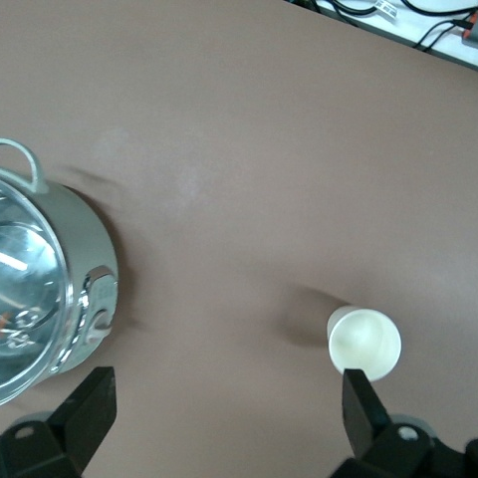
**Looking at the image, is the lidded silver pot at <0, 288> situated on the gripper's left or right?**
left

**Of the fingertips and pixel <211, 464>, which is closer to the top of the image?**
the fingertips

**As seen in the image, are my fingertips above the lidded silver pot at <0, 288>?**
no

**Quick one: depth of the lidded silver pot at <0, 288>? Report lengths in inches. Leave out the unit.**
17.9

